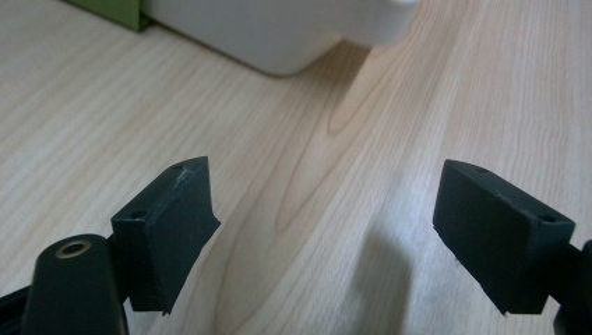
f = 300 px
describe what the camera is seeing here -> Two black gripper fingers are open over a light wood-grain surface, with a blurry whitish rounded object and a bit of green at the top.
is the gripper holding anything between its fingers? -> no, nothing
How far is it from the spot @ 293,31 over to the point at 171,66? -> Best guess: 0.067 meters.
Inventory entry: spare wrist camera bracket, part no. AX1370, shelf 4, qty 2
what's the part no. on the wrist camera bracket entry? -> The part number is AX1370.
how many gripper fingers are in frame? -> two
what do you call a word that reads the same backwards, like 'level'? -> a palindrome
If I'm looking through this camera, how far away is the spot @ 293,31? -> Close to 0.118 meters.
